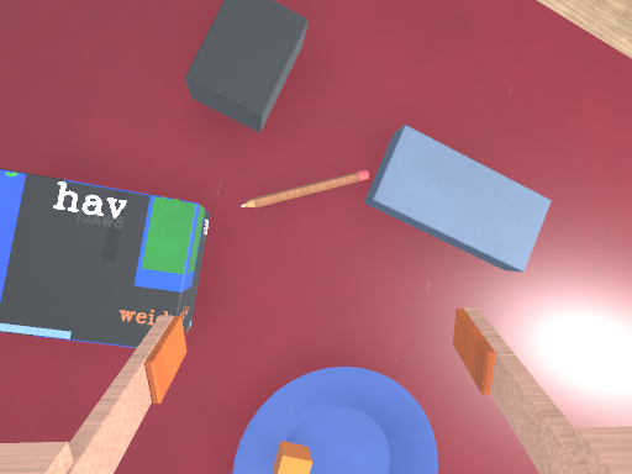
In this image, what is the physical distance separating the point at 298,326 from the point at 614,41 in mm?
1360

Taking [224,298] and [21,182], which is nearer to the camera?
[21,182]

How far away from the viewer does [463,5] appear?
0.321 meters

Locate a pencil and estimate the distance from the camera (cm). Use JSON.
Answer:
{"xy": [306, 189], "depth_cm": 29.0}

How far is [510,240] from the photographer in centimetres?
29.6

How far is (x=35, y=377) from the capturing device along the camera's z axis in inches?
10.40

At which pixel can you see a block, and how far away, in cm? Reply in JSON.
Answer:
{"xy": [293, 459], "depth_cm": 26.3}

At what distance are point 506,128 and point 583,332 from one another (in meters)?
0.182

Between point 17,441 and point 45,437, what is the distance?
0.016 metres

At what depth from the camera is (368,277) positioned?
30.3 centimetres

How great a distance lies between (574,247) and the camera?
33.3 cm

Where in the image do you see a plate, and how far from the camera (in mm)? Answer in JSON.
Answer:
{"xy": [342, 426], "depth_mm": 293}

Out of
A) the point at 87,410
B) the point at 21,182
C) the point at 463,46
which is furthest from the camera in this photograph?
the point at 463,46

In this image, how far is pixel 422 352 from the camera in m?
0.309

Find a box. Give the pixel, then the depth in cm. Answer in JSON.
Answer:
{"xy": [95, 259], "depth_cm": 20.6}

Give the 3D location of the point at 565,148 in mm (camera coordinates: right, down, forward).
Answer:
(211, -74, 334)

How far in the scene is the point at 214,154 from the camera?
0.286 m

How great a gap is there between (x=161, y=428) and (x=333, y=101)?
0.268 meters

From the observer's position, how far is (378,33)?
0.309m

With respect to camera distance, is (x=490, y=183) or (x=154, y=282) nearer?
(x=154, y=282)

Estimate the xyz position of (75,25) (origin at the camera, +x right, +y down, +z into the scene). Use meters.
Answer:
(-0.166, -0.146, 0.273)
